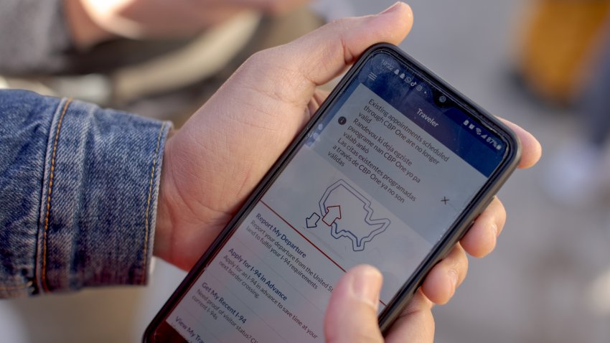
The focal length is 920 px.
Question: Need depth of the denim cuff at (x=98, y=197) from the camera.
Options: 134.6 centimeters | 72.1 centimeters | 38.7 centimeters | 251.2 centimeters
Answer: 38.7 centimeters

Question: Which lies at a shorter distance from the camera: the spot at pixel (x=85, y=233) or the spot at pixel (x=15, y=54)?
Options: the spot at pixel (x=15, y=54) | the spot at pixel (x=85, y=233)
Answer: the spot at pixel (x=85, y=233)

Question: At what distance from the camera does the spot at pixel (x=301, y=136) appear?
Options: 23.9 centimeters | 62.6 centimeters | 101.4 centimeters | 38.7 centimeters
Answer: 38.7 centimeters

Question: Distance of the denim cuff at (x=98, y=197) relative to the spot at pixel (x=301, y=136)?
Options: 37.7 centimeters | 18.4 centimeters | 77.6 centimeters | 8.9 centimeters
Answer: 8.9 centimeters

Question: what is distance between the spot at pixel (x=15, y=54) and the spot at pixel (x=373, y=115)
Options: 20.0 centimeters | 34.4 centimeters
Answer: 20.0 centimeters

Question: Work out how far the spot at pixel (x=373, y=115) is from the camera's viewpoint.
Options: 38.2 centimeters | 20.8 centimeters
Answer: 38.2 centimeters

